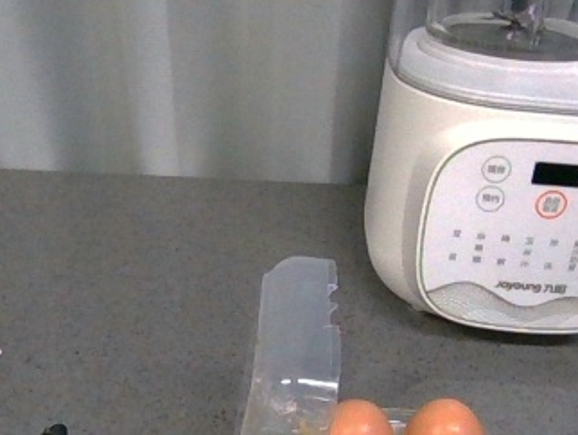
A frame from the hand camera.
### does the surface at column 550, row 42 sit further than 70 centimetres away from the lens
no

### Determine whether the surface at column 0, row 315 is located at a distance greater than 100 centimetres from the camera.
no

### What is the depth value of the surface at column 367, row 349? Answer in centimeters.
48.6

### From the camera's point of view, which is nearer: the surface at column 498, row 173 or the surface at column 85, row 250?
surface at column 498, row 173

